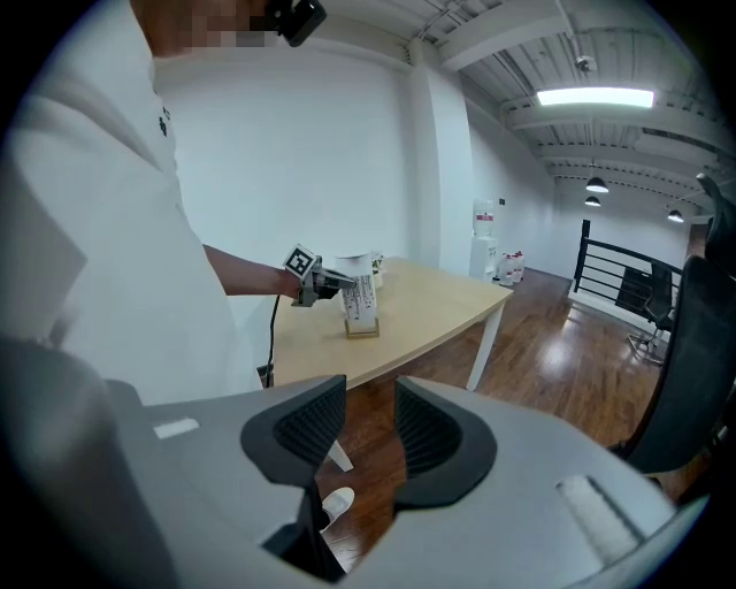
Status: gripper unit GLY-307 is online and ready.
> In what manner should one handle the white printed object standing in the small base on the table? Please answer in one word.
Gently
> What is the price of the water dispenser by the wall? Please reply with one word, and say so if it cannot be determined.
Unknown
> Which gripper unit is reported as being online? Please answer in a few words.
Gripper unit GLY-307
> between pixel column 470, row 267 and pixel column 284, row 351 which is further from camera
Pixel column 470, row 267.
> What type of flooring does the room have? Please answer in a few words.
Glossy brown wood flooring
